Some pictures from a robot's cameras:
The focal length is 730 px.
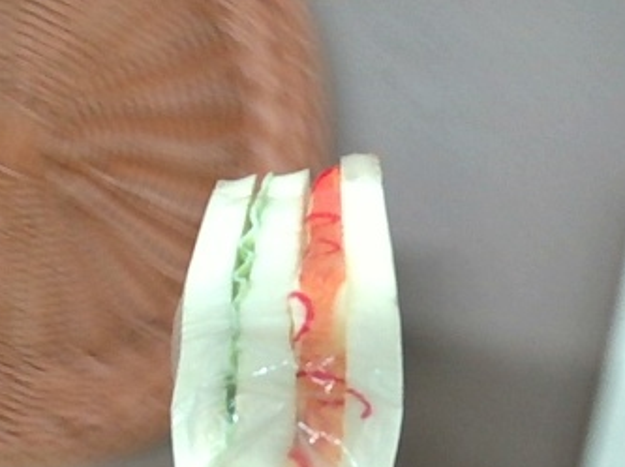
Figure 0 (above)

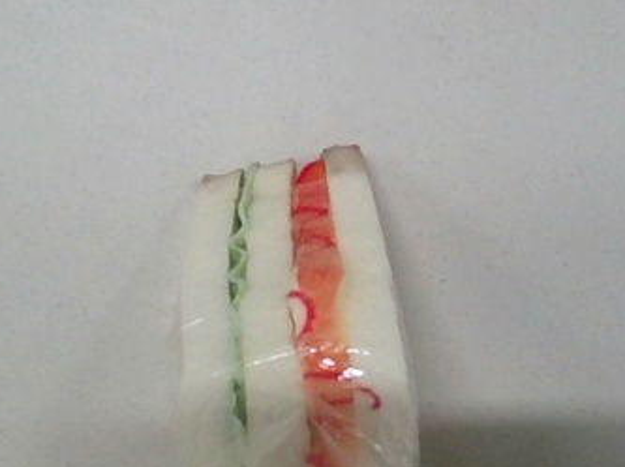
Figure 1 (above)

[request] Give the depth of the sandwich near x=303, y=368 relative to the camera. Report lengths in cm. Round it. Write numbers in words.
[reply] fourteen centimetres
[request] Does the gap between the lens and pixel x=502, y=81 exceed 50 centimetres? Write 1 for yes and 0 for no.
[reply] 0
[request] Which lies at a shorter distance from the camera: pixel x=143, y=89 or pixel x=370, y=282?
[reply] pixel x=370, y=282
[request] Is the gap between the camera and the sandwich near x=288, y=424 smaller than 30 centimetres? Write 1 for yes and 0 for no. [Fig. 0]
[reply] 1
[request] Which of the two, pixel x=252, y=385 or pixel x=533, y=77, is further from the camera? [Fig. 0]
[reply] pixel x=533, y=77
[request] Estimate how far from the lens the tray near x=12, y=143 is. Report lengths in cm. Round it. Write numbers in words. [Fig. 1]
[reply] twenty-two centimetres
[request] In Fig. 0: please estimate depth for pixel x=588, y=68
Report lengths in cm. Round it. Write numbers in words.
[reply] thirty-three centimetres
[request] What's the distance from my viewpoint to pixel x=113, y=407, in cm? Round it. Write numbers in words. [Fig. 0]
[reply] thirty-three centimetres
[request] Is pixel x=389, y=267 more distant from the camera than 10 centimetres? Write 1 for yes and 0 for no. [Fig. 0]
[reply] 1
